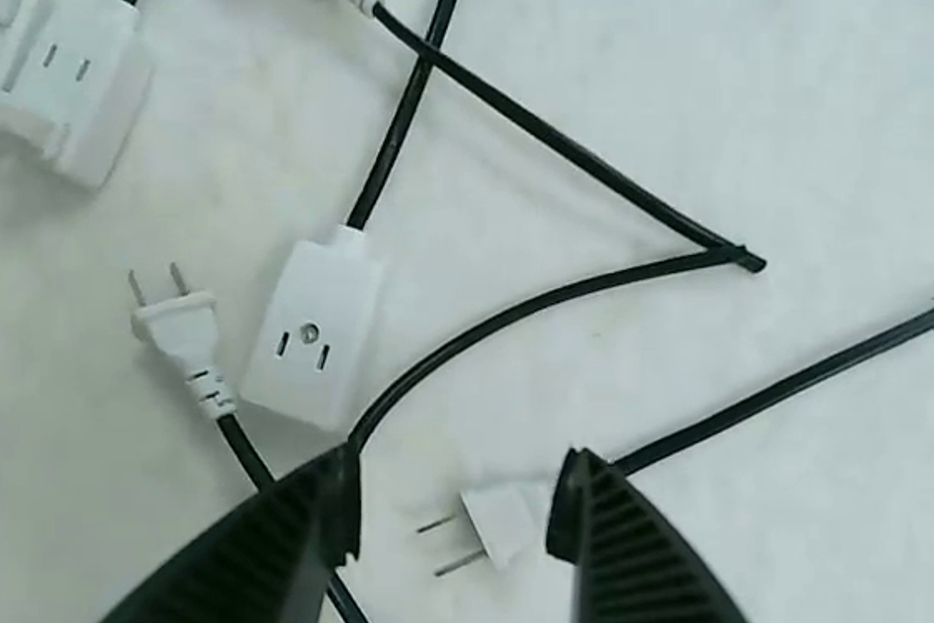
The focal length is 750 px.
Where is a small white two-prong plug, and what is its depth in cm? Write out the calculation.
Pixel: (493, 525)
Opposite edges: (479, 487), (495, 567)
Span in pixels = √((495 - 479)² + (567 - 487)²) = 82 px
Actual span ≈ 2.2 cm
Distance from the camera = focal length × actual span / span in pixels = 750 × 2.2 / 82 = 20.1 cm
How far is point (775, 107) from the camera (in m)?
0.201
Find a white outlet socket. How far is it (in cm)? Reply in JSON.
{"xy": [308, 332], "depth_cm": 20.1}
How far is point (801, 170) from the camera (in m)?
0.200
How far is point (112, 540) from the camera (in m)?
0.224
